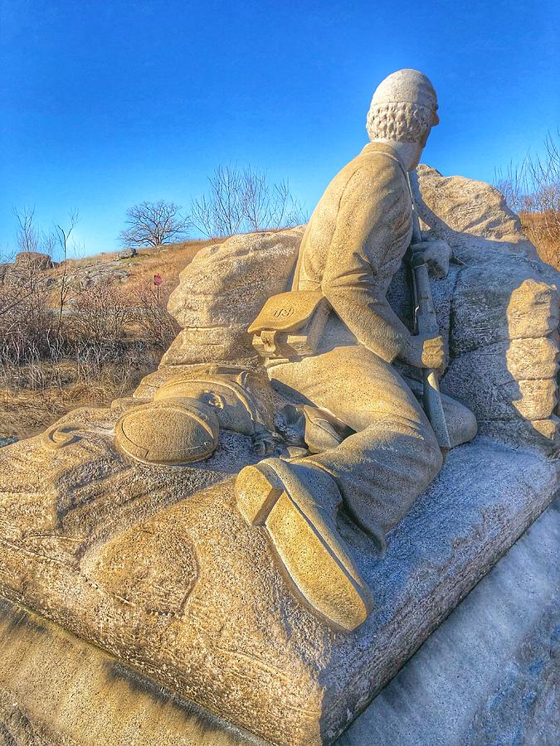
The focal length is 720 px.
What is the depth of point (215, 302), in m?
1.749
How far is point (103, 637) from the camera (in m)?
1.186
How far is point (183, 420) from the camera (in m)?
1.392
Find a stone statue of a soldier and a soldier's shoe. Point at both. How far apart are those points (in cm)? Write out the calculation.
Stone statue of a soldier: pixel (356, 368), depth: about 158.6 cm
Soldier's shoe: pixel (305, 536), depth: about 110.1 cm
Difference in the image plane: about 29.3 cm
Depth difference = 158.6 - 110.1 = 48.5 cm
Straight-line distance = sqrt(difference in the image plane^2 + depth difference^2) = sqrt(29.3^2 + 48.5^2) = 56.7 cm
